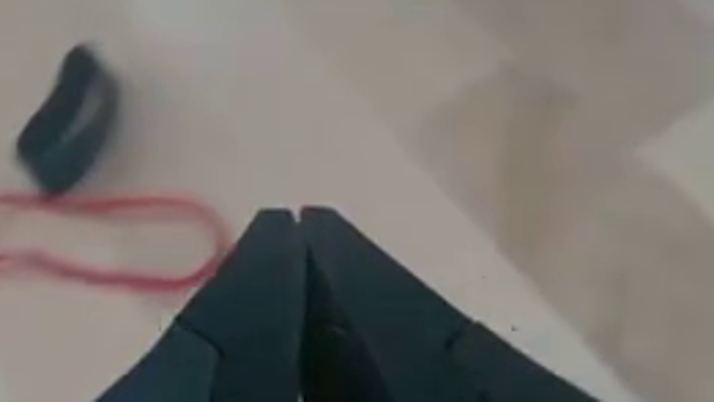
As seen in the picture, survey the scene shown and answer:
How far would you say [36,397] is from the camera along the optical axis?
25.1 cm

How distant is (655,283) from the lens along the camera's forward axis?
0.244 metres

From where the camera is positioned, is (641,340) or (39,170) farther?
(39,170)

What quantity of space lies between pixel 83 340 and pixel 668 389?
15.5cm

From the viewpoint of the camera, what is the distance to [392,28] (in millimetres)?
303

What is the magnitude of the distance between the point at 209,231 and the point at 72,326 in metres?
0.050

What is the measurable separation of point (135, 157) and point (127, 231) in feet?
0.093

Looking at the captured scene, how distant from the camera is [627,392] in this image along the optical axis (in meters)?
0.231

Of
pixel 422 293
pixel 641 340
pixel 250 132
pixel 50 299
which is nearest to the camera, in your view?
pixel 422 293

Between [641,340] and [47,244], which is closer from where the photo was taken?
[641,340]

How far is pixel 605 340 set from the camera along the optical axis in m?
0.238

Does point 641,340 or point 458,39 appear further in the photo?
point 458,39

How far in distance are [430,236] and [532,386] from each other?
0.189 metres

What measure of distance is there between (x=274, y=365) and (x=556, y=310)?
18.3cm

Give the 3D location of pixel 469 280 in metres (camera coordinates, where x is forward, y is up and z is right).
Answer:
(0.252, -0.021, 0.029)

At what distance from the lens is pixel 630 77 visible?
0.912ft

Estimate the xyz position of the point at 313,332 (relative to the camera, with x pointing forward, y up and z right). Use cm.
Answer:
(9.0, -1.3, -0.5)

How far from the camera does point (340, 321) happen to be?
0.082 m

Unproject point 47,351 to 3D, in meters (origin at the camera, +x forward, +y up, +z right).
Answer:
(0.257, -0.045, -0.092)

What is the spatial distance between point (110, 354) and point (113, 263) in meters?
0.030

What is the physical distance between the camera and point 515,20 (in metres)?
0.296

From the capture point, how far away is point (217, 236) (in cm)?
27.0

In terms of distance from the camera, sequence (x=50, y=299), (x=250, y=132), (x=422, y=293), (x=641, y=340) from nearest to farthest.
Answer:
(x=422, y=293), (x=641, y=340), (x=50, y=299), (x=250, y=132)
